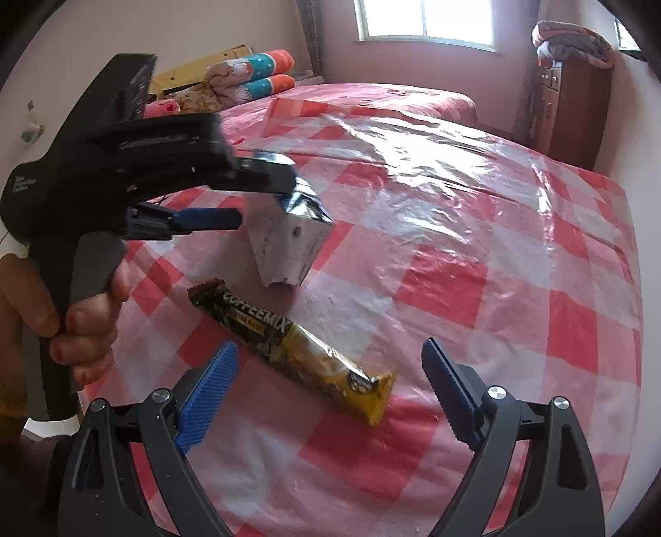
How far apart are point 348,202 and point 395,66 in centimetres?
264.2

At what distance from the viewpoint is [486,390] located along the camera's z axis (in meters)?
0.068

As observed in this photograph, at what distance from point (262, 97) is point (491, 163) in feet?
6.407

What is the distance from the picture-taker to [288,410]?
0.403 feet

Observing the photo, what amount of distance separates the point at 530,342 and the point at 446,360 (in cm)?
8.7

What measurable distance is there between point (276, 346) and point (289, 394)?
0.028 metres

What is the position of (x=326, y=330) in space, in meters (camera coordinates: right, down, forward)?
(-0.004, 0.034, 0.152)

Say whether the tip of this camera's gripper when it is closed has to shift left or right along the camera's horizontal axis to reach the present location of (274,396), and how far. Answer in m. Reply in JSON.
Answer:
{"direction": "left", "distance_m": 0.034}

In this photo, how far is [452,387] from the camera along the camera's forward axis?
7.9 centimetres

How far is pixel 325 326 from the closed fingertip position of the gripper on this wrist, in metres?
0.026

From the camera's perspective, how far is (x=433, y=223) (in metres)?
0.199

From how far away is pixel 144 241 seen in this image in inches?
9.97

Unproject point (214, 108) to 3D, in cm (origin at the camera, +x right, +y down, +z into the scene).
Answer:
(-90.3, -125.4, 148.2)

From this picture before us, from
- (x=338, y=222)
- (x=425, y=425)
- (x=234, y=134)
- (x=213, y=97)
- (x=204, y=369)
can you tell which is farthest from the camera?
(x=213, y=97)

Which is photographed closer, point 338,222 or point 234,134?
point 338,222

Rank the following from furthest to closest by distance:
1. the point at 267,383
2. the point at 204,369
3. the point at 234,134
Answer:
the point at 234,134 > the point at 267,383 > the point at 204,369

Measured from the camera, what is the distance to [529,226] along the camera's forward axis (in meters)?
0.182

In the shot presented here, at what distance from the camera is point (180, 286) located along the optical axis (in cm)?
19.4

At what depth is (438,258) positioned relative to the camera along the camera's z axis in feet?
0.574

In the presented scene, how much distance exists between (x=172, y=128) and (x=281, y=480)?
169 mm

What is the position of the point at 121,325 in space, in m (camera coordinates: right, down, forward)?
(-0.202, 0.050, 0.176)

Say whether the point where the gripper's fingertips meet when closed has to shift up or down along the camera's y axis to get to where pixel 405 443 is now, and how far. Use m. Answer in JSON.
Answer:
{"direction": "down", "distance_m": 0.048}

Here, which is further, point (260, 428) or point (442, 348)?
point (260, 428)

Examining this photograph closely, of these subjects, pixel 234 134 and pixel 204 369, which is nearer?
pixel 204 369

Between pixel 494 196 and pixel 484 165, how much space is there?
0.240 ft

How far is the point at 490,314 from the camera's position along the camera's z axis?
140 mm

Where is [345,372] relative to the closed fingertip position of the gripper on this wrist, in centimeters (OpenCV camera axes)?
(0.5, 1.2, -1.0)
